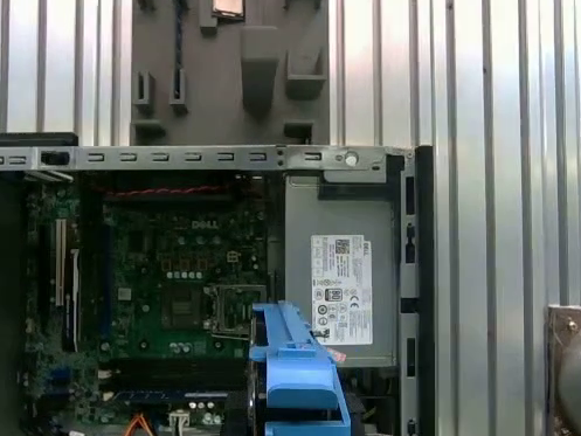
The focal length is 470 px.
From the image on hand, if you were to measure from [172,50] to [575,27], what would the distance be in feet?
1.44

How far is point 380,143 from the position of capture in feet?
1.66

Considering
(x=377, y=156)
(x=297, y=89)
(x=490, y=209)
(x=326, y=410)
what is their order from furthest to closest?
(x=490, y=209), (x=297, y=89), (x=377, y=156), (x=326, y=410)

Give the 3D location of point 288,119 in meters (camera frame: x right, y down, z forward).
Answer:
(-0.003, -0.096, 0.459)

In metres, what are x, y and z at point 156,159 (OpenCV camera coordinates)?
(-0.091, -0.040, 0.311)

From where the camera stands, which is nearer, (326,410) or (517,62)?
(326,410)

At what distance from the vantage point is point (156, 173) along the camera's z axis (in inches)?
12.58

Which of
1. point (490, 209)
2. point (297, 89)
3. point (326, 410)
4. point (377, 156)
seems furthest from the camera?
point (490, 209)

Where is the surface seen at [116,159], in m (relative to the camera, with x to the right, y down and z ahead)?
(-0.118, -0.040, 0.308)

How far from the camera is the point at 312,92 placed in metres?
0.48

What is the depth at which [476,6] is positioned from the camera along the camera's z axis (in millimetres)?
525

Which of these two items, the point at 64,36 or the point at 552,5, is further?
the point at 552,5

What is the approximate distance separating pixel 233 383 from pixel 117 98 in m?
0.32

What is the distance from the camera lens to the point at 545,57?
1.730 ft

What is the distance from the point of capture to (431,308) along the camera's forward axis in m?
0.32

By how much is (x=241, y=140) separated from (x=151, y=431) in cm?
29.6

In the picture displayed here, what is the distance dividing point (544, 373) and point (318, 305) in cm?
32.3

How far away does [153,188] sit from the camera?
322 millimetres

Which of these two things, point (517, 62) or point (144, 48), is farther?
point (517, 62)

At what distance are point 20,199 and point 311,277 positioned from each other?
0.31m

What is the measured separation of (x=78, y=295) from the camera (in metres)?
0.38

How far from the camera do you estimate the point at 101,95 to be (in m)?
0.48

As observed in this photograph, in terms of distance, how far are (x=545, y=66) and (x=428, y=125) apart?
146 mm
